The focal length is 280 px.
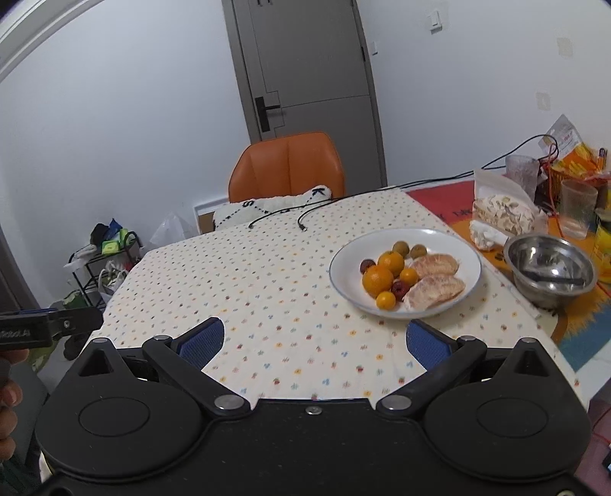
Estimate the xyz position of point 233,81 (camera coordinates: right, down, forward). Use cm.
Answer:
(-52.4, -110.0, 155.2)

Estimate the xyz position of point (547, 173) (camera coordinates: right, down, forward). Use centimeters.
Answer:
(58.9, -19.8, 52.0)

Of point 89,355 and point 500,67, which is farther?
point 500,67

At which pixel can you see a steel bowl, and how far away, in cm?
(550, 269), 31.3 cm

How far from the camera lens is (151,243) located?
1.643 m

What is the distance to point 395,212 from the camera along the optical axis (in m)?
0.622

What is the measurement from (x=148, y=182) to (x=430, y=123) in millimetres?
1809

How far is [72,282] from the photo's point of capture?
1712mm

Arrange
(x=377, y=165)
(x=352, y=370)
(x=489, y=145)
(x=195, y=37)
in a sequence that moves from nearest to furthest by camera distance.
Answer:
(x=352, y=370) → (x=489, y=145) → (x=195, y=37) → (x=377, y=165)

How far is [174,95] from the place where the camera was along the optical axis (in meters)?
1.508

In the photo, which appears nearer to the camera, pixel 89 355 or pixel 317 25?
pixel 89 355

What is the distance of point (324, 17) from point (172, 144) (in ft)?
4.414

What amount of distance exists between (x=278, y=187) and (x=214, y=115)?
0.946 meters

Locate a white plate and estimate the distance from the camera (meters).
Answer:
(346, 263), 0.419 meters

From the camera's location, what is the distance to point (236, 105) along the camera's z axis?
1634mm

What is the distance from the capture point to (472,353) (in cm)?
7.5

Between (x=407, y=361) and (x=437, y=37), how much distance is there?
129.0cm

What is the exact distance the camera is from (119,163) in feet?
5.276

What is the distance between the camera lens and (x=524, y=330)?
0.258m
